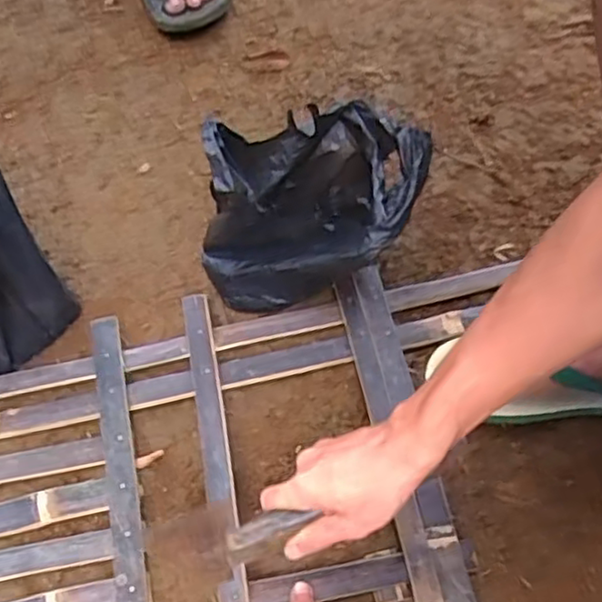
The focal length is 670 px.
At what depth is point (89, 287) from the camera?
77.4cm

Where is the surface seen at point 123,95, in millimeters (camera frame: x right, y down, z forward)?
(-238, -267, 951)

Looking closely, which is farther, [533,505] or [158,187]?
[158,187]

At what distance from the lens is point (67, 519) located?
2.012ft

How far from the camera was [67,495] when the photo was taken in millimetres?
622

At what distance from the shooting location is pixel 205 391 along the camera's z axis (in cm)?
65.9

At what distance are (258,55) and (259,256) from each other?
394 millimetres

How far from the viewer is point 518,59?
0.943m

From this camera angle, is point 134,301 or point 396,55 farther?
point 396,55

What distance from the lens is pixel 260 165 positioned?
687mm

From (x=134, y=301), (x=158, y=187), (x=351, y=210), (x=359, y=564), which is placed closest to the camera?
(x=359, y=564)

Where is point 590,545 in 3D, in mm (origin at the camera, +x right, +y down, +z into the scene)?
(259, 219, 577)

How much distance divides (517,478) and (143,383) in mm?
383

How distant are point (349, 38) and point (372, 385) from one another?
21.51 inches

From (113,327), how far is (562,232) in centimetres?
46.2

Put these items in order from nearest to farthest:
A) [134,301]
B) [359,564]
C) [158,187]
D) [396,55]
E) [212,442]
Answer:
[359,564] < [212,442] < [134,301] < [158,187] < [396,55]

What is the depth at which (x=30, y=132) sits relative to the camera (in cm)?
91.7

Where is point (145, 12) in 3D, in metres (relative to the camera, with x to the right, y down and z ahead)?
(-0.222, -0.400, 1.031)

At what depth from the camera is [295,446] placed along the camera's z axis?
0.658 metres

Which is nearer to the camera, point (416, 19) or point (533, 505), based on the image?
point (533, 505)

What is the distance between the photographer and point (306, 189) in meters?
0.729

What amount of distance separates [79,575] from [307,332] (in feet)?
1.079

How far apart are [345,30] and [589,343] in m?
0.692
